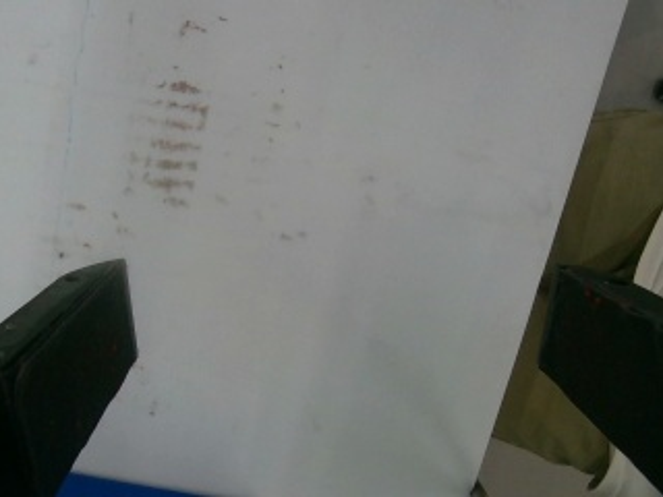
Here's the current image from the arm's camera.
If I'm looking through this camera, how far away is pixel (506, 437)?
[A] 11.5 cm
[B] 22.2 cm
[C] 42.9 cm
[C]
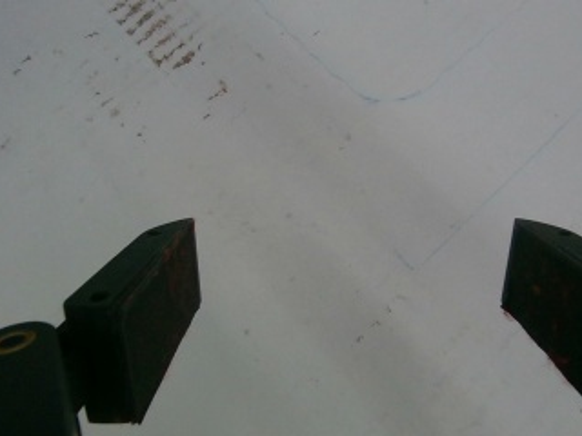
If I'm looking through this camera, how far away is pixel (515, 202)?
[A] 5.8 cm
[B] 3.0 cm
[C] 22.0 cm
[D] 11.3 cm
[C]
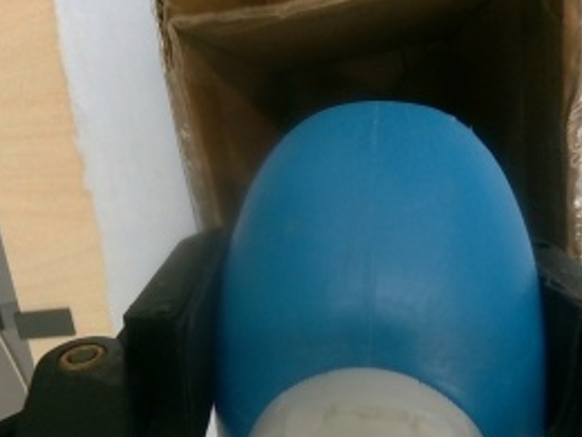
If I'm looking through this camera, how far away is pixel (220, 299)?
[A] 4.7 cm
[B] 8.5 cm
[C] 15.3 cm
[B]
